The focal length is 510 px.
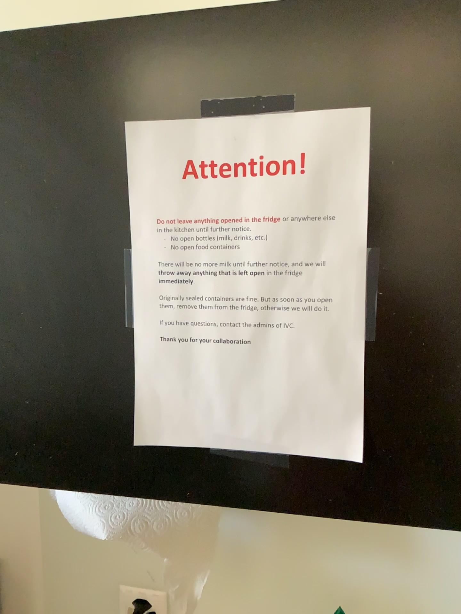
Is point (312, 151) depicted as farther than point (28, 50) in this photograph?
No

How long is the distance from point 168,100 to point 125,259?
146 mm

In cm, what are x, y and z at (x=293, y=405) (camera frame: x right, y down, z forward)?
(6, 9, 46)

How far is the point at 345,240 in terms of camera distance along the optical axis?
43cm

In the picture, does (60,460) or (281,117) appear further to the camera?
(60,460)

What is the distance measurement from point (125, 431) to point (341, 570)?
0.53m

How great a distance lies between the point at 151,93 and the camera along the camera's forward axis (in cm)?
46

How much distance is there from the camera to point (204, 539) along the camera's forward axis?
0.70m

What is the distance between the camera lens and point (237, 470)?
0.48 metres

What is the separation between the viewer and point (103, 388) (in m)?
0.50

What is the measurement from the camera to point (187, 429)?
48cm

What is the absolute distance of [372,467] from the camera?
45cm

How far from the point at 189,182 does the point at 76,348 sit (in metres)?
0.19

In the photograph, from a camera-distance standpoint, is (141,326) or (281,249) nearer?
(281,249)

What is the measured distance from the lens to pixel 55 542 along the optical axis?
0.94 metres

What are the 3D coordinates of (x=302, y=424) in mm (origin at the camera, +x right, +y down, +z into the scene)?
(65, 111, 458)

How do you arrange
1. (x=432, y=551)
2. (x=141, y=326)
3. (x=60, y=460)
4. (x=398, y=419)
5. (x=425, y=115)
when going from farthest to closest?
(x=432, y=551) → (x=60, y=460) → (x=141, y=326) → (x=398, y=419) → (x=425, y=115)

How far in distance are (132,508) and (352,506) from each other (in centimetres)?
35

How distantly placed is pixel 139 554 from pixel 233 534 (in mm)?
160

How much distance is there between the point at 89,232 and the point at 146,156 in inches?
3.6

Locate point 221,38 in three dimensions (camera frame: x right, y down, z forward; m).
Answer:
(-0.01, -0.22, 0.44)

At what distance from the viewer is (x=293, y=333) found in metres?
0.45

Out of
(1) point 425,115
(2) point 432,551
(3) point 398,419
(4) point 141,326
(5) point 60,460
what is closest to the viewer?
(1) point 425,115
